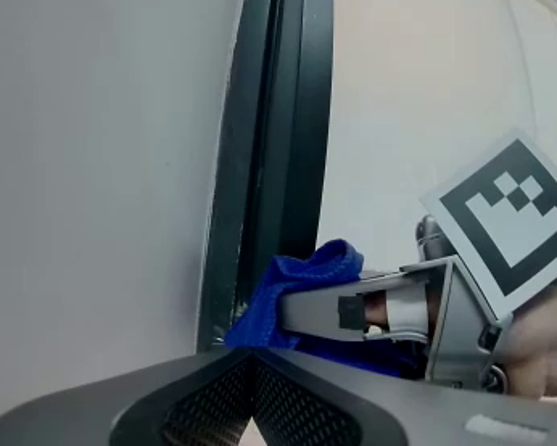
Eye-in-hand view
- Report the depth value at the surface at (316, 297). Tell me briefly.
- Its depth is about 14 centimeters.
- I want to know how far the surface at (200, 153) is from the camera. Tell me briefly.
- Approximately 19 centimeters.
- the depth at the surface at (409, 134)? Tell me briefly.
- Estimated at 31 centimeters.
- Estimate the extra distance from the camera to the surface at (437, 90) compared with the surface at (200, 181). Tell me briefly.
- 11 centimeters more distance.
- depth of the surface at (264, 214)
Tell me briefly.
- Roughly 23 centimeters.
- Estimate depth: the surface at (337, 355). Tell me briefly.
- Roughly 14 centimeters.
- Distance between the surface at (337, 355) and the surface at (264, 214) please
Tell me briefly.
- That's roughly 13 centimeters.
